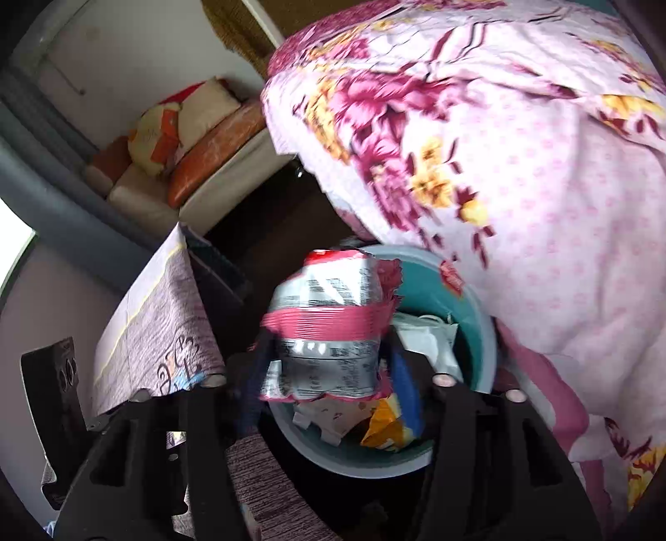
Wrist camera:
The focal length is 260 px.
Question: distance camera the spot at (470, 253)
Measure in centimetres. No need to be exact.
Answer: 16 cm

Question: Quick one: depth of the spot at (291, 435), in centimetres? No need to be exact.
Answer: 21 cm

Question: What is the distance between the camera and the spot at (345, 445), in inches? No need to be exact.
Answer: 9 in

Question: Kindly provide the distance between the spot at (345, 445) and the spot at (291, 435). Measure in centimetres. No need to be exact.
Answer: 6 cm

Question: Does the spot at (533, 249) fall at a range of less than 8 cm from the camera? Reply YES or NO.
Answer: NO

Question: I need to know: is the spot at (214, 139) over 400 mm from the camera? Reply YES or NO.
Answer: YES

